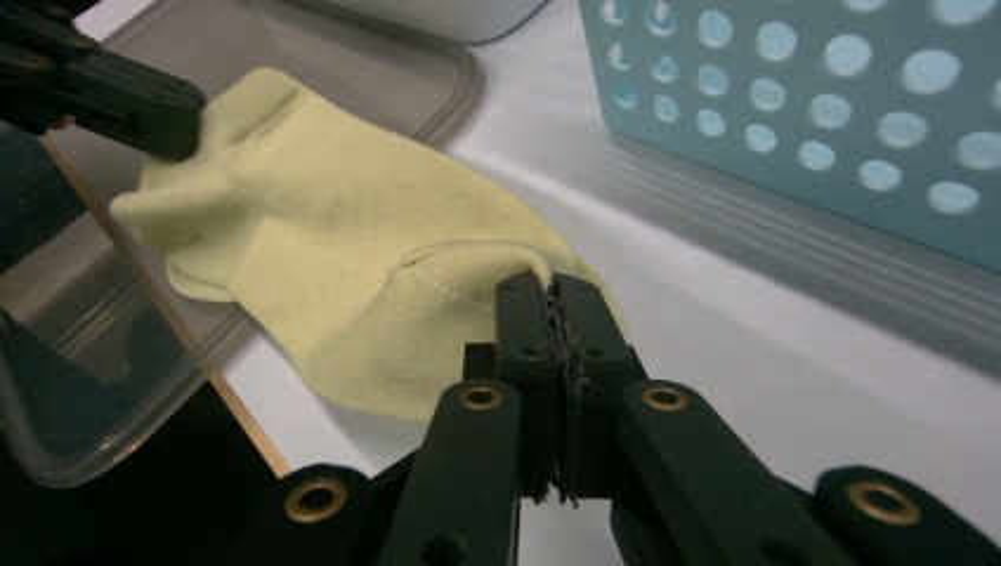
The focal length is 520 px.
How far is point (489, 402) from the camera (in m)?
0.07
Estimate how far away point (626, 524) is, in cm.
7.2
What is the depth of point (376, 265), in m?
0.16
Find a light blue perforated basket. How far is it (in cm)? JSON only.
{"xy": [829, 97], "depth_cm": 11.8}
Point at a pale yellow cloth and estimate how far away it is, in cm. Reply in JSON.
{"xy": [322, 222], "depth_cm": 17.1}
